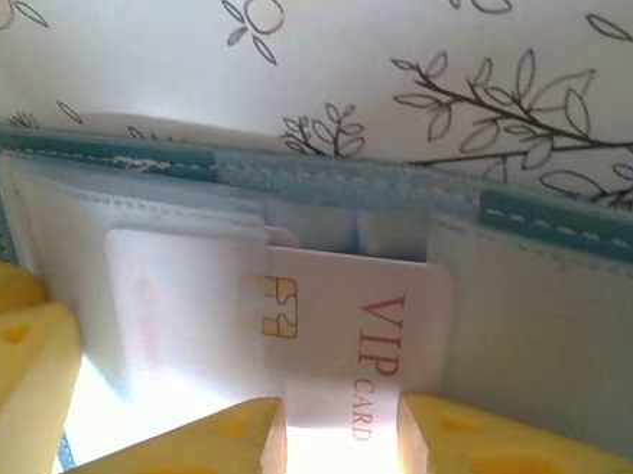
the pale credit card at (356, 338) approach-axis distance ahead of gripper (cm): 0.6
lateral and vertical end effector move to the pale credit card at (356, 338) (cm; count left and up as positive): (-0.2, 1.2)
